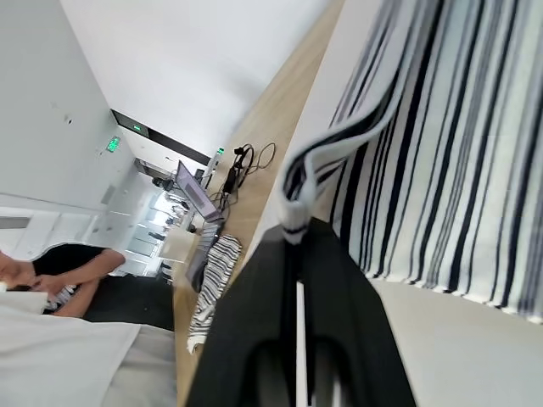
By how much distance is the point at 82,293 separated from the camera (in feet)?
3.08

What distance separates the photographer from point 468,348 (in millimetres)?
152

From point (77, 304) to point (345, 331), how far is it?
1.17 metres

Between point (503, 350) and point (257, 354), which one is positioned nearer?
point (257, 354)

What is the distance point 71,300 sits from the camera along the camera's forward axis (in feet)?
2.98

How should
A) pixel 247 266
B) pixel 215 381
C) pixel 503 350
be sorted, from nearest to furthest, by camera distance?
pixel 215 381
pixel 247 266
pixel 503 350

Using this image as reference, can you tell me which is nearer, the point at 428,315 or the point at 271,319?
the point at 271,319

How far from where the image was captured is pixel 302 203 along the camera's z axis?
78 mm

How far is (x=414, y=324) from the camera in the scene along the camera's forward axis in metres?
0.18

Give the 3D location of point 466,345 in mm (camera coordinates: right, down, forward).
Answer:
(111, 77, 154)

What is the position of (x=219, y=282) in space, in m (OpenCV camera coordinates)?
(-0.150, 0.156, 0.613)

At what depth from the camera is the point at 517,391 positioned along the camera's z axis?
0.416 feet

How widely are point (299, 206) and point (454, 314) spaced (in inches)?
5.94

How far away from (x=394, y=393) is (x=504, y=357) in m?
0.15

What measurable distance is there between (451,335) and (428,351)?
18 mm

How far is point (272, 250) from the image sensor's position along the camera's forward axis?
76 millimetres

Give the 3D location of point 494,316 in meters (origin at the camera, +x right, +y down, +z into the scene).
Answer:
(0.123, 0.058, 0.148)

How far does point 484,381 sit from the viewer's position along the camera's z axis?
14.0cm

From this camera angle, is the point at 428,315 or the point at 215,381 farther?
the point at 428,315

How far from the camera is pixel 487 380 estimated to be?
5.48 inches

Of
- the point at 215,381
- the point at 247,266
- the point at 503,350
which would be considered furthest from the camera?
the point at 503,350

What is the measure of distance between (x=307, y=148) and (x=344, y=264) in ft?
0.14

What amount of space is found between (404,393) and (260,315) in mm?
30
